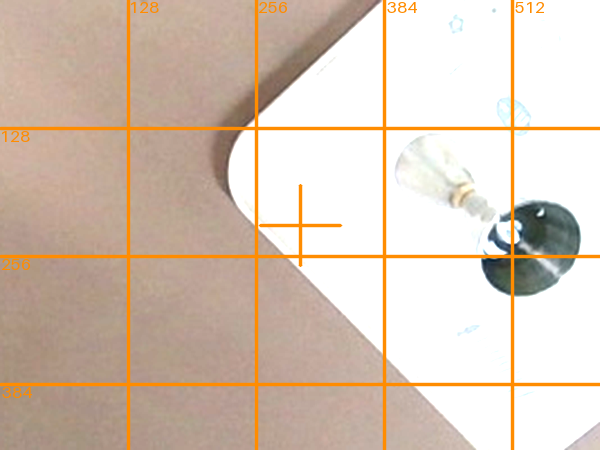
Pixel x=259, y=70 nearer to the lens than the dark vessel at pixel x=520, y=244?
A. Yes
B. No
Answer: B. No
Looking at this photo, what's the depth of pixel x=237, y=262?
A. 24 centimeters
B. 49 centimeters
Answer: B. 49 centimeters
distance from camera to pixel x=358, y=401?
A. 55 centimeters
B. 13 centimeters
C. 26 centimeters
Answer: A. 55 centimeters
